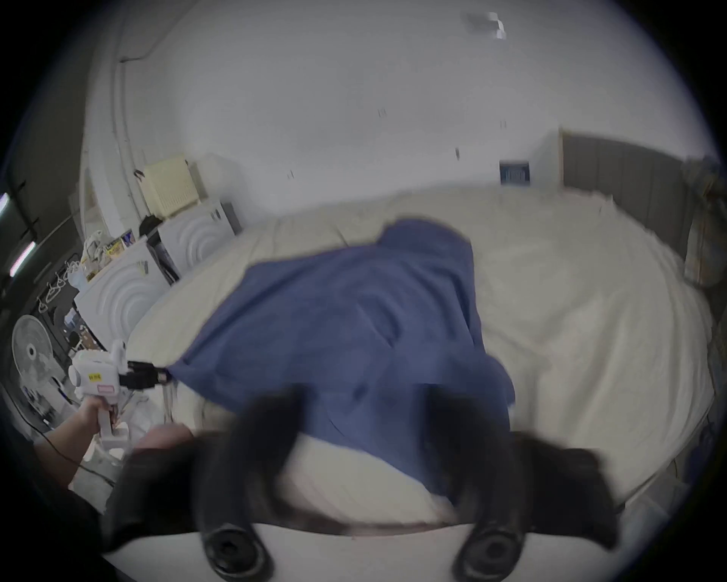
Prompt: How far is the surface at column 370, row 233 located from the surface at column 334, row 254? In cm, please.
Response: 15.0 cm

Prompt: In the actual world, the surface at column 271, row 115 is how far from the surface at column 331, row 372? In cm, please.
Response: 145.1 cm

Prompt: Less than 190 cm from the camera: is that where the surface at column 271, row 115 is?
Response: yes

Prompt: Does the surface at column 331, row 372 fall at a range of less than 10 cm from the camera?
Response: no

